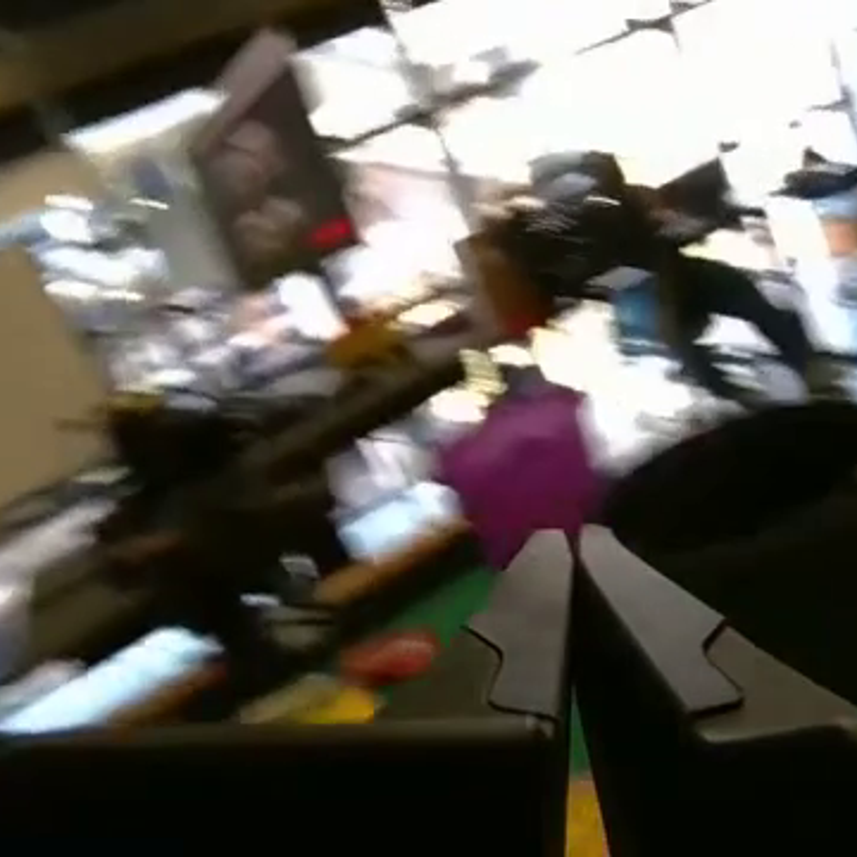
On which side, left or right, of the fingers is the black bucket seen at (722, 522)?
From what I can see, right.

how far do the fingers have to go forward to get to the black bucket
356 mm in the pointing direction.

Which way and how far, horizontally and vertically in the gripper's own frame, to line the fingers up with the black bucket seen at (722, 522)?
The gripper should go 132 mm to the right and 178 mm down.

